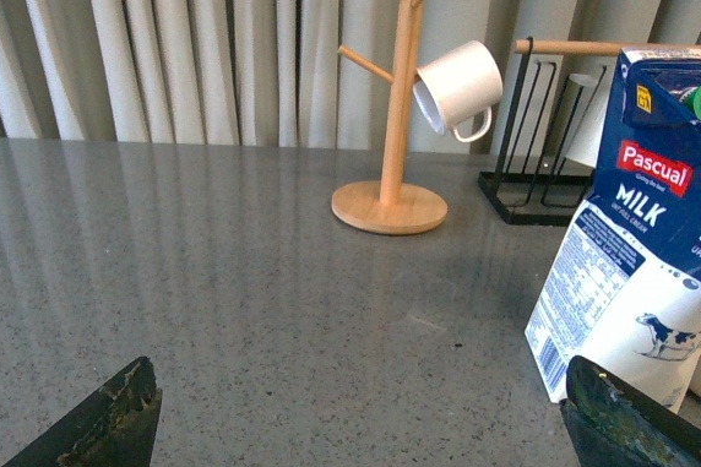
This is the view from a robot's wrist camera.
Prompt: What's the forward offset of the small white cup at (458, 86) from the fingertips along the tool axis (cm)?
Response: 39.9 cm

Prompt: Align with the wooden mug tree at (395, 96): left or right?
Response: right

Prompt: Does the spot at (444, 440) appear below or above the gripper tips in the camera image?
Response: below

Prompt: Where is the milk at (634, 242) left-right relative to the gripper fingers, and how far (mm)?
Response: right: 161 mm

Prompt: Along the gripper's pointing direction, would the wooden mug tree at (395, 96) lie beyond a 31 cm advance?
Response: yes

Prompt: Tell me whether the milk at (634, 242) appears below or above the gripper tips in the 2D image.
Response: above

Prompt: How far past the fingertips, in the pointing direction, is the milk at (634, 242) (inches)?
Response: 5.8 in

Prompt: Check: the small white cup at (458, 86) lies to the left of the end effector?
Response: no

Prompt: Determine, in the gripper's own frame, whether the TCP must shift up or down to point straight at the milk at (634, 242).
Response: down

